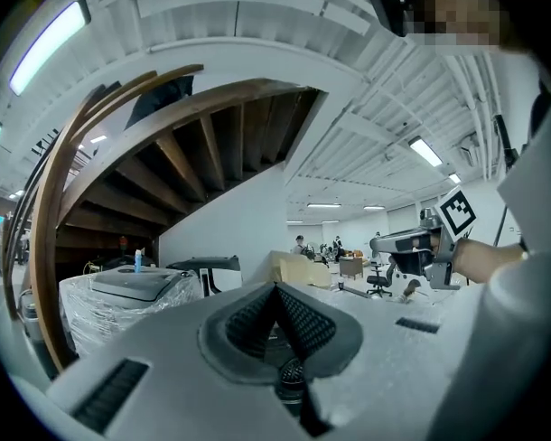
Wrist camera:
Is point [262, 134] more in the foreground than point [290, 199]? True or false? true
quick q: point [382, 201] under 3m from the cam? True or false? false
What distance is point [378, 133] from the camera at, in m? 1.26m
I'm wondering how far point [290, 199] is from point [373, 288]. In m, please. 3.37m
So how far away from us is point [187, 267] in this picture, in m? 1.05m
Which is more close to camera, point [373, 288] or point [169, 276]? point [169, 276]
